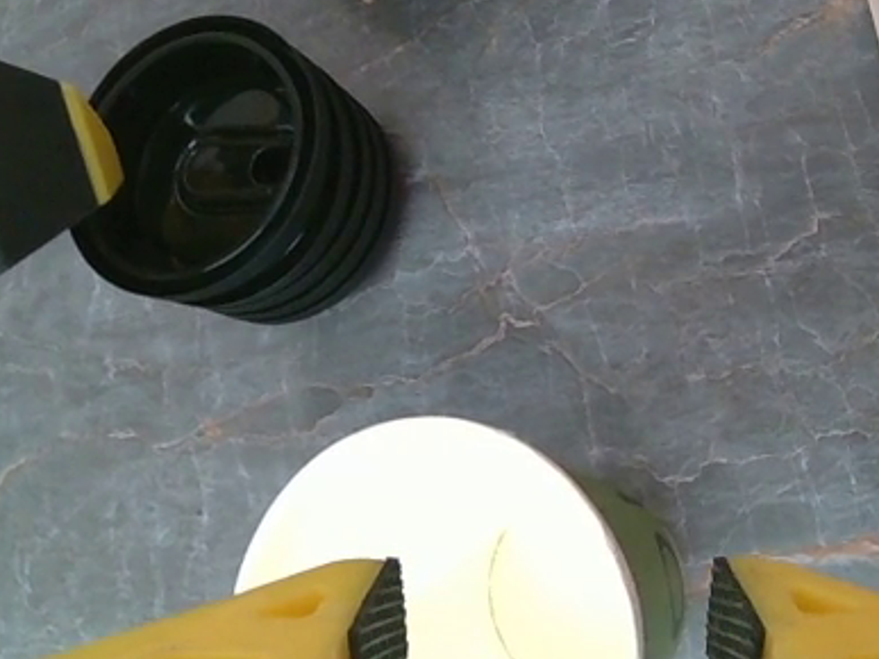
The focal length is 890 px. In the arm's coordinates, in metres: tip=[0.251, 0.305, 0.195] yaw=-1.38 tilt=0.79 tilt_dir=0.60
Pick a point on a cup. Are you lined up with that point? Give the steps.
Cup: pixel (478, 571)
Going straight down, the gripper lands at: (784, 537)
Gap right in the picture ≈ -0.090 m
Gap up in the picture ≈ -0.011 m
Picture right, in the arm's axes = (cos(yaw), sin(yaw)) = (cos(-1.38), sin(-1.38)) = (0.190, -0.982)
Picture up, in the arm's axes = (-sin(yaw), cos(yaw)) = (0.982, 0.190)
Move = gap right · picture right + gap up · picture up = -0.090 · (0.190, -0.982) + (-0.011) · (0.982, 0.190) = (-0.028, 0.086) m
New position = tip + move = (0.251, 0.305) + (-0.028, 0.086) = (0.223, 0.391) m
Distance to move = √((-0.028)² + 0.086²) = 0.090 m
Lined up (within 0.02 m)? 0.090 ≥ 0.02, so no
